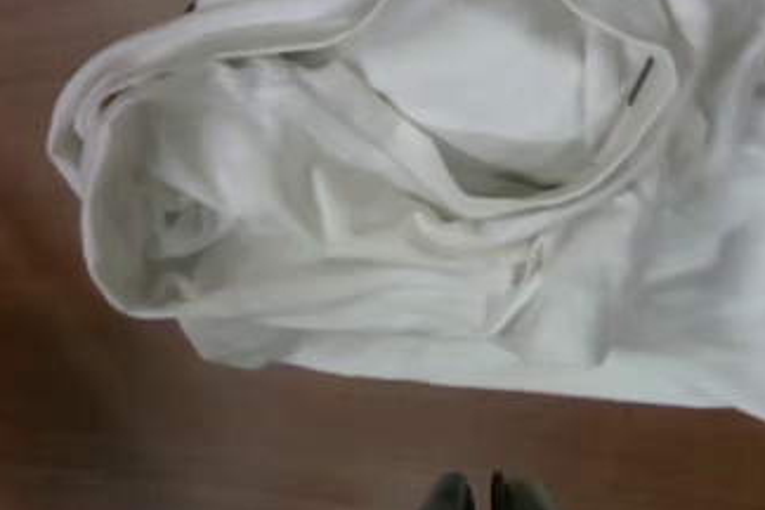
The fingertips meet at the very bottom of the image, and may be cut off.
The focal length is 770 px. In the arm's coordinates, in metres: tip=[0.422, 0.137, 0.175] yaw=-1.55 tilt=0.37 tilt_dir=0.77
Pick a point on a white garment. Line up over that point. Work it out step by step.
White garment: pixel (471, 159)
Going straight down, the gripper lands at: (610, 294)
Gap right in the picture: about -0.039 m
Gap up in the picture: about 0.035 m
Picture right, in the arm's axes = (cos(yaw), sin(yaw)) = (cos(-1.55), sin(-1.55)) = (0.021, -1.000)
Picture up, in the arm's axes = (-sin(yaw), cos(yaw)) = (1.000, 0.021)
Move = gap right * picture right + gap up * picture up = -0.039 * (0.021, -1.000) + 0.035 * (1.000, 0.021) = (0.034, 0.040) m
New position = tip + move = (0.422, 0.137) + (0.034, 0.040) = (0.456, 0.177) m
Length of the move = sqrt(0.034^2 + 0.040^2) = 0.052 m
Lined up to begin with (within 0.02 m)? 0.052 >= 0.02, so no
